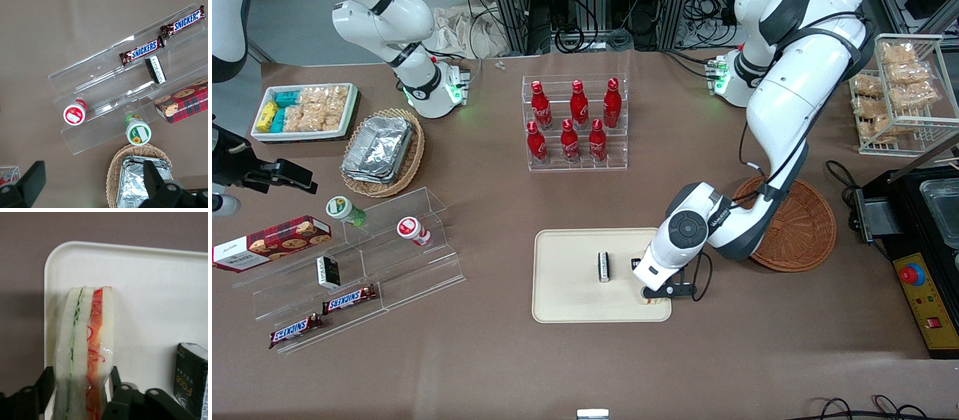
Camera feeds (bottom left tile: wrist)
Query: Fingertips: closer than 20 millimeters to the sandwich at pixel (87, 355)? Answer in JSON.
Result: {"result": false}
